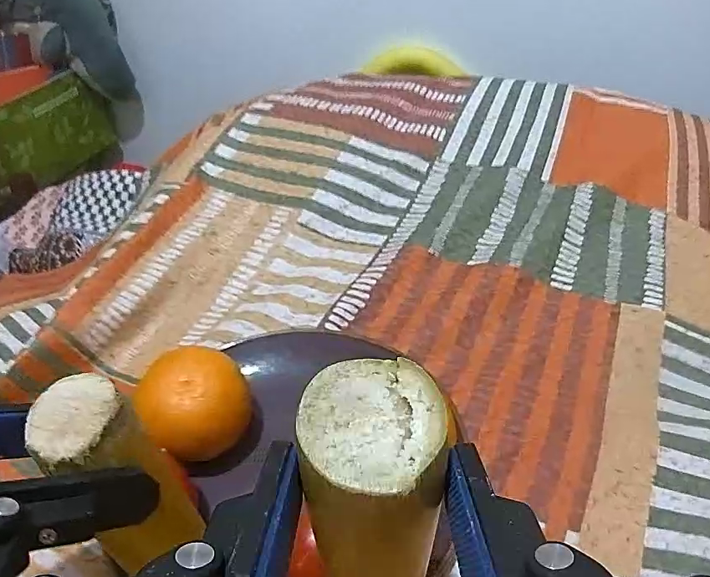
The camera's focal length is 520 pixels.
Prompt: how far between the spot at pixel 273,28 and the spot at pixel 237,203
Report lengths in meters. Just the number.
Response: 1.000

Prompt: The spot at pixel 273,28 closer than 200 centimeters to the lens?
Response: yes

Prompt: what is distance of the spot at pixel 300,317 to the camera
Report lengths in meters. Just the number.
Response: 0.349

